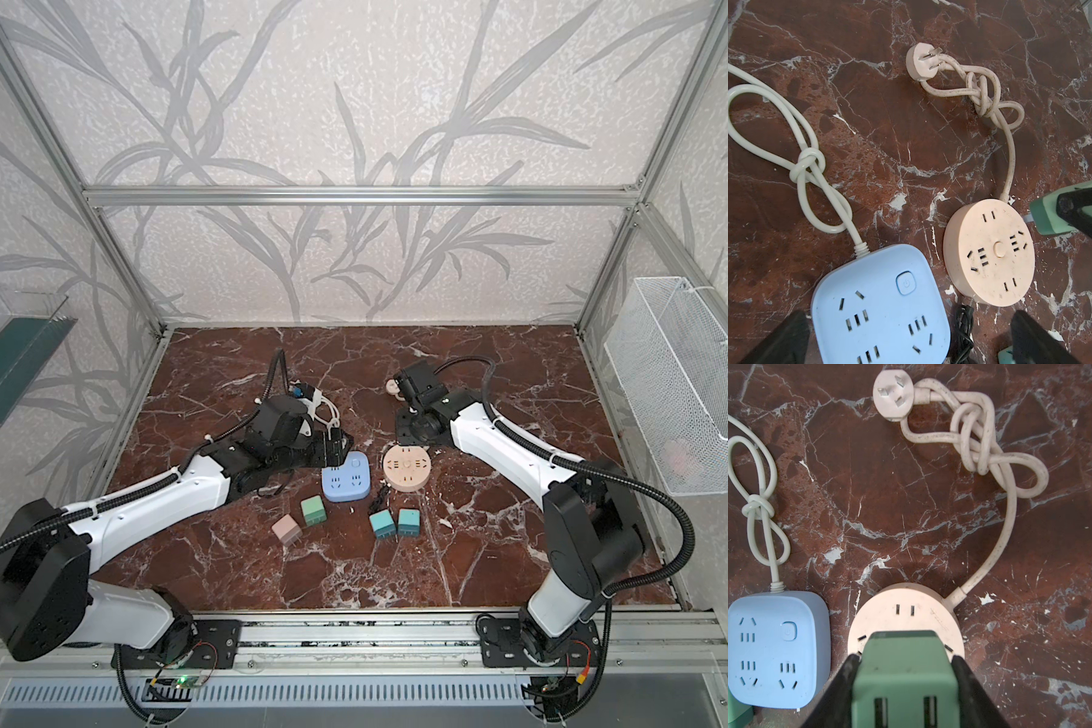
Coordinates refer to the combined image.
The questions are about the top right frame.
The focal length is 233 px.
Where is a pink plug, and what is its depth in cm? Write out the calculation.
Pixel: (921, 63)
Edge pixels: (907, 69), (933, 56)
Apparent size = sqrt((933 - 907)^2 + (69 - 56)^2) = 29 px
True size ≈ 3.3 cm
Distance from the camera = focal length * true size / apparent size = 233 * 3.3 / 29 = 26.5 cm
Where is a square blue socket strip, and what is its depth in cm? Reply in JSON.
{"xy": [882, 327], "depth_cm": 17.5}
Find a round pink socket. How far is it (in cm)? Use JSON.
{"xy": [989, 251], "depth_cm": 23.4}
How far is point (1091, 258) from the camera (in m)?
0.341
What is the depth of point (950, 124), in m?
0.291
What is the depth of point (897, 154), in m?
0.251
